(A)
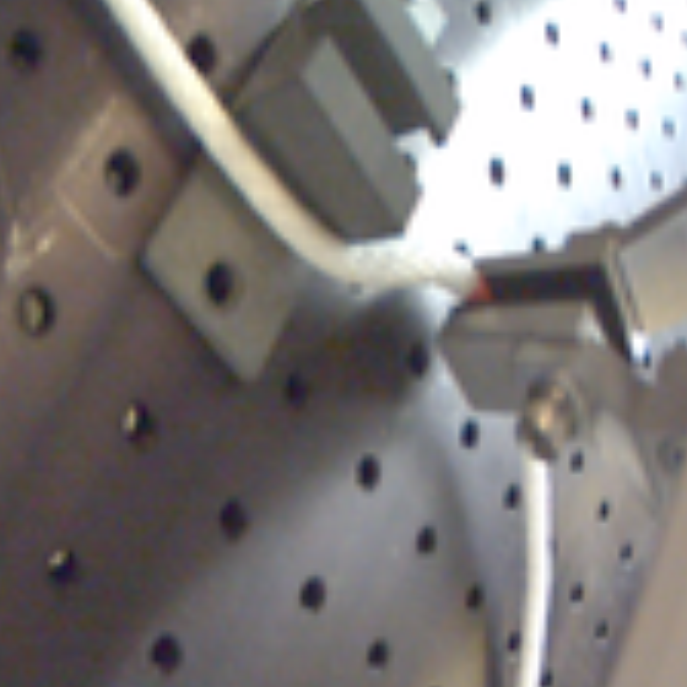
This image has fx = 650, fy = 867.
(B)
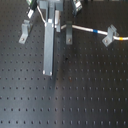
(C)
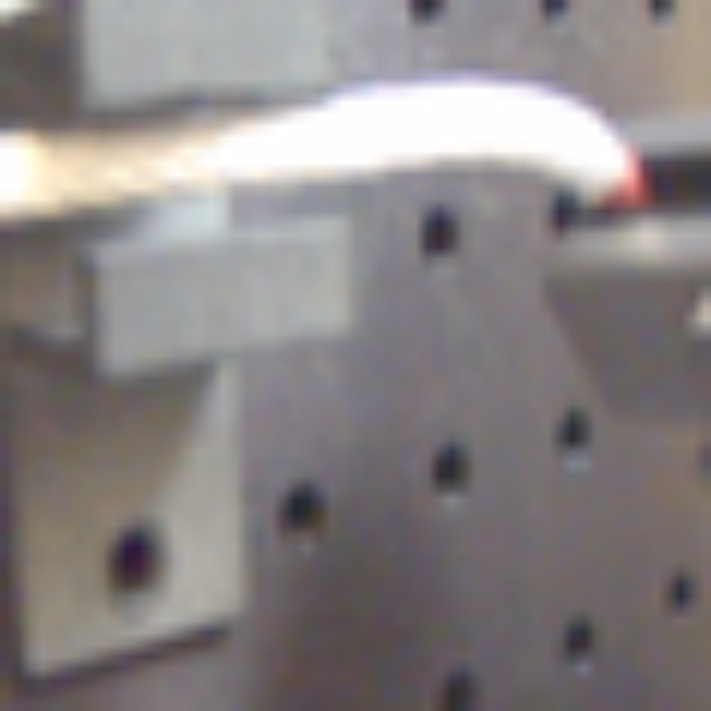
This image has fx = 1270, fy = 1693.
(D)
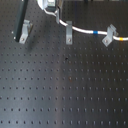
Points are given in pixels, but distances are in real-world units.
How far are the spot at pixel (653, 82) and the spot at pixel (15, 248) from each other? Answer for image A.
9.3 inches
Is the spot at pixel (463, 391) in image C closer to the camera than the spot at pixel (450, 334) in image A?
no
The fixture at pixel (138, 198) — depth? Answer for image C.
4.9 inches
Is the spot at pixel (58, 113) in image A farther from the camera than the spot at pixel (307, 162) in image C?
no
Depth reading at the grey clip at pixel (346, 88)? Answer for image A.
4.2 inches
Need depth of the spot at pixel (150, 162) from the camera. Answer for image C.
4.9 inches
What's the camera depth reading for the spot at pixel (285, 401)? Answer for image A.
5.3 inches
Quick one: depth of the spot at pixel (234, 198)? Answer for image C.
6.0 inches
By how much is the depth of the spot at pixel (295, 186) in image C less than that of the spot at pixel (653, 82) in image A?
3.0 inches
